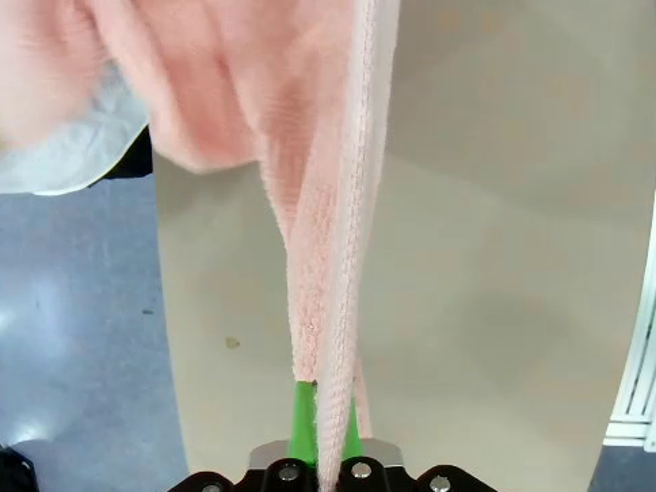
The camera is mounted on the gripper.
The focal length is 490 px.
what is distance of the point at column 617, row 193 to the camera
About 46.7 cm
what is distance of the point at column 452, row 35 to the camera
About 47.8 cm
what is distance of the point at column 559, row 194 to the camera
About 48.6 cm
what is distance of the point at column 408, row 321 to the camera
About 56.1 cm
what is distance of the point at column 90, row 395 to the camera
About 195.1 cm
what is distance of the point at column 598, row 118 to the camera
About 45.6 cm
